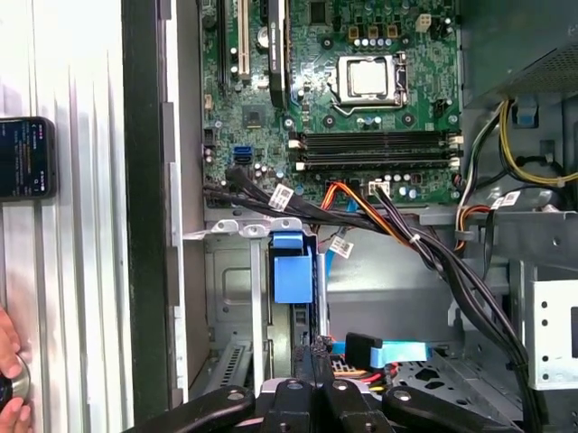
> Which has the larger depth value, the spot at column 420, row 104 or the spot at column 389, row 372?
The spot at column 420, row 104 sits farther back.
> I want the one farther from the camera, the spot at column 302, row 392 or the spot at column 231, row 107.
The spot at column 231, row 107, by depth.
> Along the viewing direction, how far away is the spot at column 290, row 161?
It's roughly 32.3 cm from the lens.
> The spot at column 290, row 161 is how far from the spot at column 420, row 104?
I get 13.8 cm.
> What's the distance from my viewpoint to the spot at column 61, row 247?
The spot at column 61, row 247 sits about 35.6 cm away.
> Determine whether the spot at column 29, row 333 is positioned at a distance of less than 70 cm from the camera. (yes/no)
Yes
